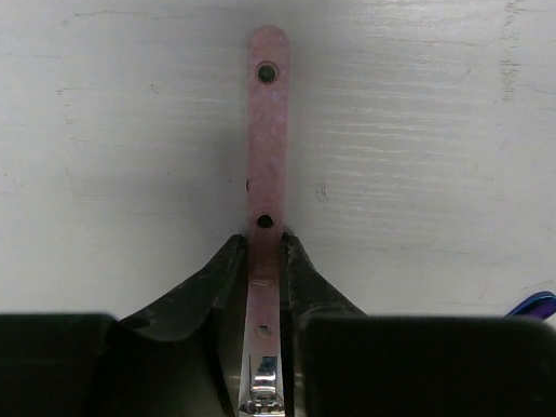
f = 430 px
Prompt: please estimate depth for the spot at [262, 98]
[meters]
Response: Depth: 0.126 meters.

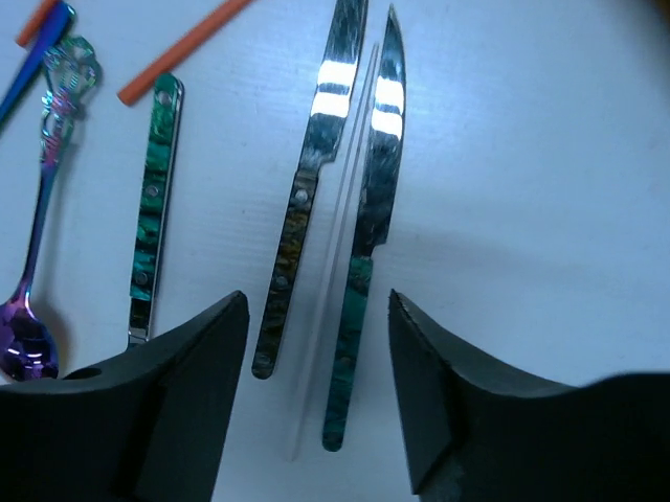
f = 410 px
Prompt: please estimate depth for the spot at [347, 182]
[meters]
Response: Depth: 0.210 meters.

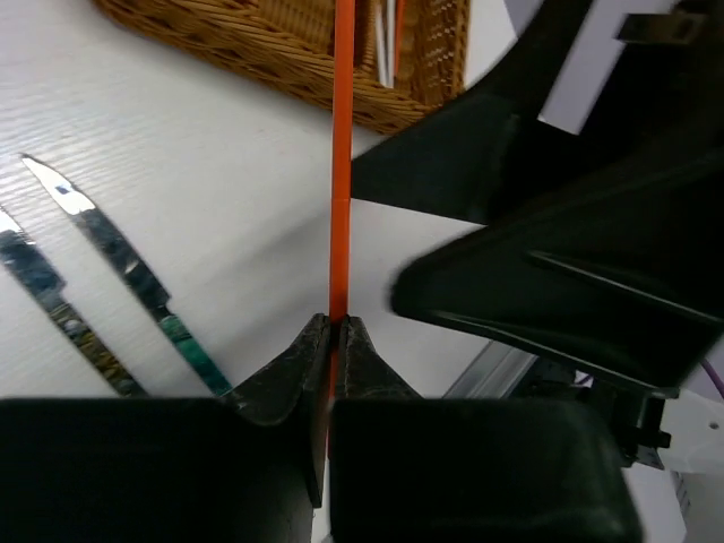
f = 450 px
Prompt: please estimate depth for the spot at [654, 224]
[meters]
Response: Depth: 0.102 meters.

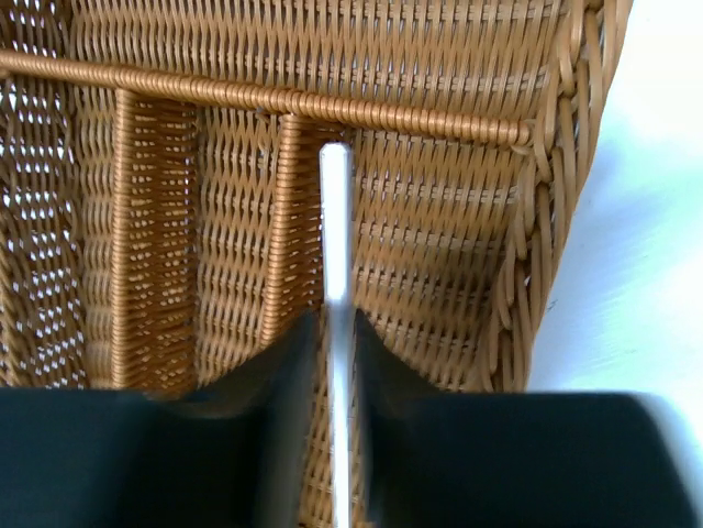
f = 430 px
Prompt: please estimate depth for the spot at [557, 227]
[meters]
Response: Depth: 0.139 meters.

